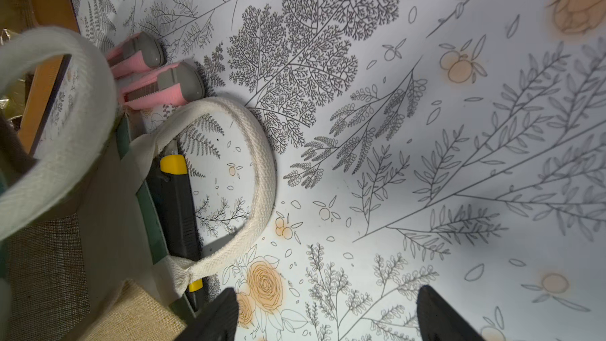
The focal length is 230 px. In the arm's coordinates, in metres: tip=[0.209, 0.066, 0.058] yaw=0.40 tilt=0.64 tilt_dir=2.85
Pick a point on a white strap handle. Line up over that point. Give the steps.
White strap handle: at (186, 270)
Going straight down, the gripper lands at: (367, 253)
Gap right in the image ~ -0.166 m
Gap up in the image ~ -0.044 m
Image right, in the arm's axes = (cos(yaw), sin(yaw)) = (cos(0.40), sin(0.40)) = (0.921, 0.389)
Image up, in the arm's axes = (-sin(yaw), cos(yaw)) = (-0.389, 0.921)
Move = gap right * image right + gap up * image up = -0.166 * (0.921, 0.389) + (-0.044) * (-0.389, 0.921) = (-0.136, -0.105) m
Goal = tip + move = (0.209, 0.066) + (-0.136, -0.105) = (0.073, -0.039) m
Length of the move = sqrt((-0.136)**2 + (-0.105)**2) = 0.172 m
Lined up before moving (within 0.02 m)? 0.172 >= 0.02, so no
